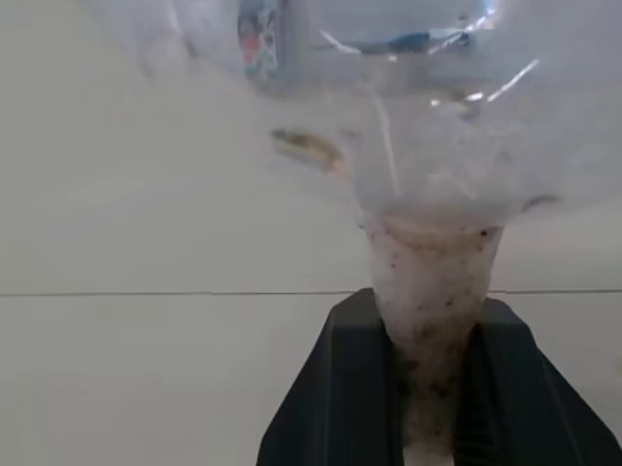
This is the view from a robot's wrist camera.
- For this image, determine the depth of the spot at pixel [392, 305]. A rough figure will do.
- Estimated at 3in.
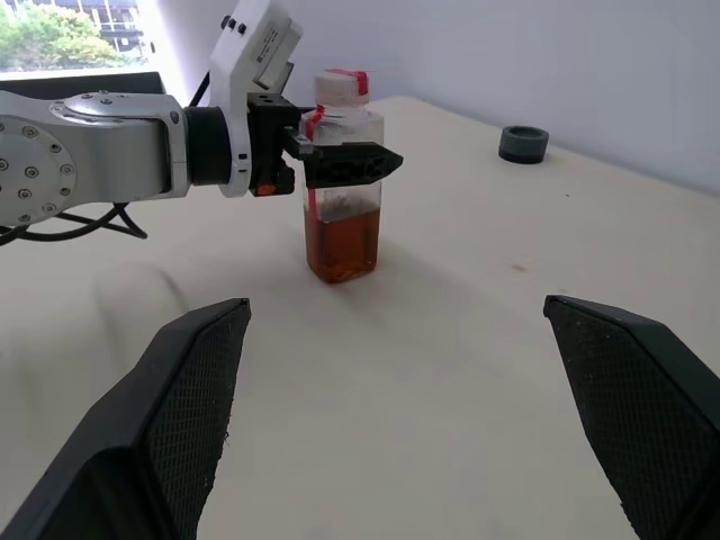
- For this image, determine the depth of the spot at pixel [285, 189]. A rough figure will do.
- Estimated at 13in.
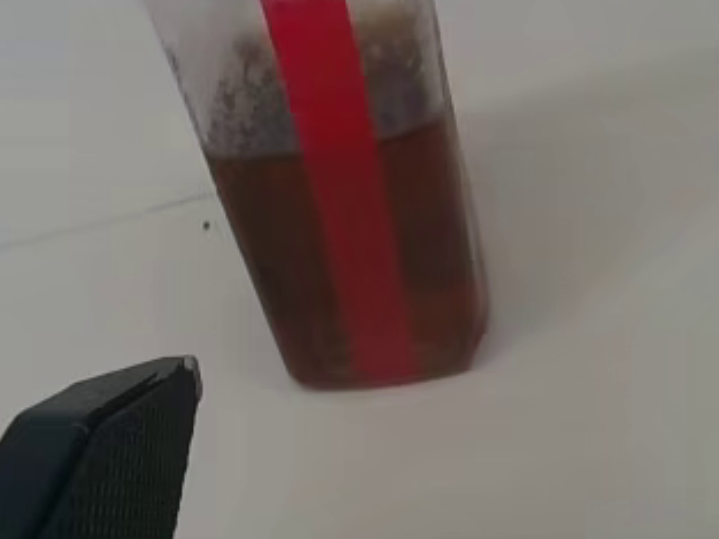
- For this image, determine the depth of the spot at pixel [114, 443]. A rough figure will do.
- Estimated at 3in.
